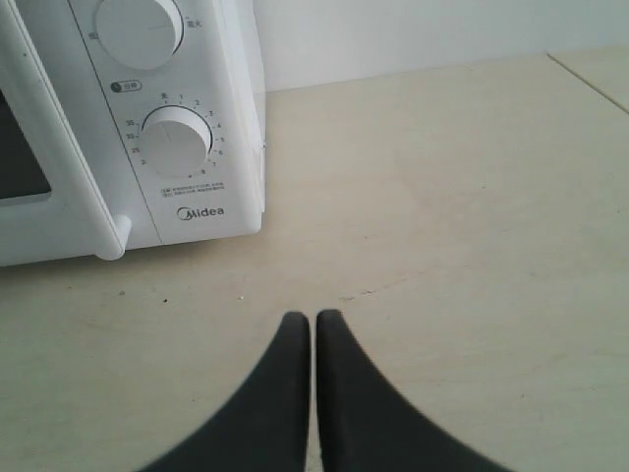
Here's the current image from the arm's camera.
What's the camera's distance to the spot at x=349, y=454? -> 6.2cm
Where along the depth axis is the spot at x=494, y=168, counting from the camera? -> 46.2cm
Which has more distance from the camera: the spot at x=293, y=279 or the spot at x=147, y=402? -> The spot at x=293, y=279
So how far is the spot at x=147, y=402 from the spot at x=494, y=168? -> 35.6cm
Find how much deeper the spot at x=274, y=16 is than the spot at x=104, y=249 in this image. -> 25.6cm
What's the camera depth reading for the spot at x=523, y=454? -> 24.9cm
